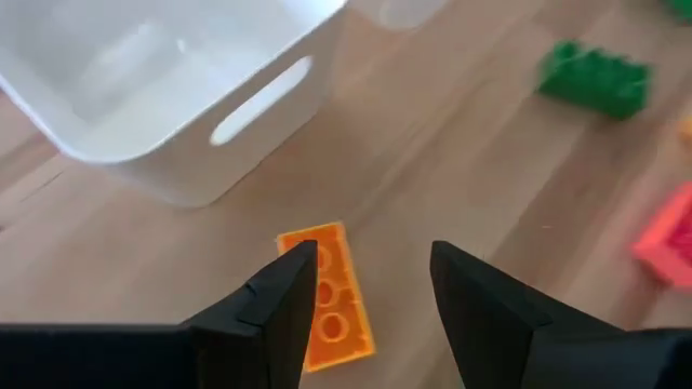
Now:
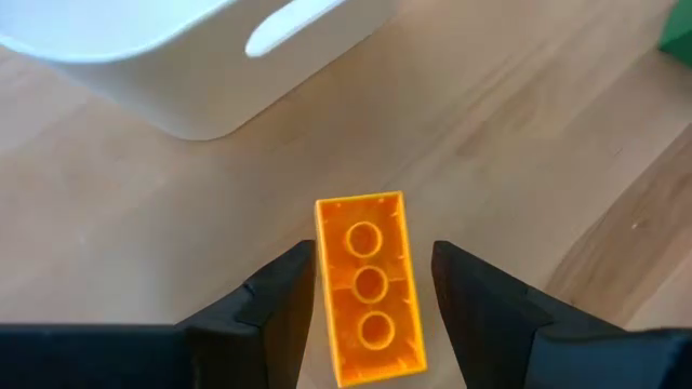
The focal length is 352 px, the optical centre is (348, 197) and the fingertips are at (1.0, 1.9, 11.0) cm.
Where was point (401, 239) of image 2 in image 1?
[344, 257]
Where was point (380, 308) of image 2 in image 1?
[334, 310]
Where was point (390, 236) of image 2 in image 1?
[336, 255]
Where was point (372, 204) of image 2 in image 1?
[320, 233]
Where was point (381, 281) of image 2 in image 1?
[332, 290]
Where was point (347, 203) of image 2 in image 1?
[302, 235]
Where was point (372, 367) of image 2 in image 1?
[332, 356]
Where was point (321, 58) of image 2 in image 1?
[278, 137]
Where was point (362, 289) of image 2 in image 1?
[319, 296]
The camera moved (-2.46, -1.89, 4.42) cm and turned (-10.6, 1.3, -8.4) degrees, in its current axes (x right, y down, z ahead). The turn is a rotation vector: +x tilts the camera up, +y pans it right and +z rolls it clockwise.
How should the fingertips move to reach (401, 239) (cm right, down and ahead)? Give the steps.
Same point in image 1: (344, 257)
Lens distortion: small
Corrected for the turn = (344, 257) rotated by (10.6, -1.3, 8.4) degrees = (332, 190)
Parallax in x = 332 - 401 = -69 px
Pixels from centre = 332 - 348 = -16 px
Depth = (focal length · move right - pixels from centre · move ahead) / parallax = (352 · (-2.46) - (-16) · 4.42) / (-69) = (-865.92 - (-70.72)) / (-69) = -795.2 / (-69) = 11.5 cm
Right of the camera = (x - centre x) · depth / focal length = (401 - 348) · 11.5 / 352 = 1.7 cm
Down from the camera = (y - centre y) · depth / focal length = (239 - 197) · 11.5 / 352 = 1.4 cm
From the fingertips = (right, down, depth) - fingertips = (1.7, 1.4, 11.5) - (1.0, 1.9, 11.0) = (0.7, -0.5, 0.5) cm
Would the fingertips close on that exact spot? maybe
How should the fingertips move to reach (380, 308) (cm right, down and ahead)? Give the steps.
Same point in image 1: (334, 310)
Lens distortion: small
Corrected for the turn = (334, 310) rotated by (10.6, -1.3, 8.4) degrees = (316, 238)
Parallax in y = 238 - 308 = -70 px
Pixels from centre = 238 - 197 = 41 px
Depth = (focal length · move down - pixels from centre · move ahead) / parallax = (352 · (-1.89) - 41 · 4.42) / (-70) = (-665.28 - 181.22) / (-70) = -846.5 / (-70) = 12.1 cm
Right of the camera = (x - centre x) · depth / focal length = (380 - 348) · 12.1 / 352 = 1.1 cm
Down from the camera = (y - centre y) · depth / focal length = (308 - 197) · 12.1 / 352 = 3.8 cm
From the fingertips = (right, down, depth) - fingertips = (1.1, 3.8, 12.1) - (1.0, 1.9, 11.0) = (0.1, 1.9, 1.1) cm
Would the fingertips close on that exact spot? no
